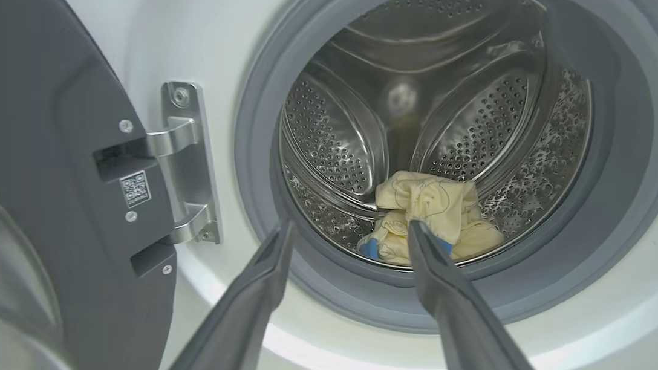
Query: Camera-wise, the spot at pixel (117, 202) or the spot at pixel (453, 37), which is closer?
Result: spot at pixel (117, 202)
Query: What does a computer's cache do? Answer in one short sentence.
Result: It keeps frequently used data close at hand so it can be accessed faster.
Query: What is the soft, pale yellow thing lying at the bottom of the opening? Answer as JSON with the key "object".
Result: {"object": "cloth"}
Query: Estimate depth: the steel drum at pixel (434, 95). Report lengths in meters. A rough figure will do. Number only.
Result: 0.49
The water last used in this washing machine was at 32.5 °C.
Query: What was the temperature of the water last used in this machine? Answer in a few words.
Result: It was 32.5 °C.
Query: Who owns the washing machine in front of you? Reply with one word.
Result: Unknown
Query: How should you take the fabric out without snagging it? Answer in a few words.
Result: Grip it gently and lift slowly.
